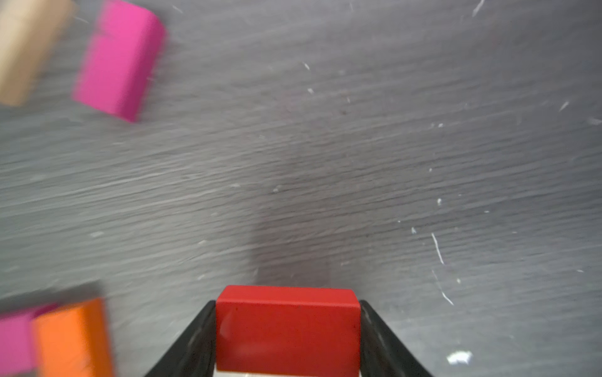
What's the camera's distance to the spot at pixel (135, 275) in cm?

Approx. 12.8 centimetres

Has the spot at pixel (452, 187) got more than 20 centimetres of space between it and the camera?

No

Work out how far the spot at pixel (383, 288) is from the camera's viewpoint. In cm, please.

Approx. 11.9 centimetres

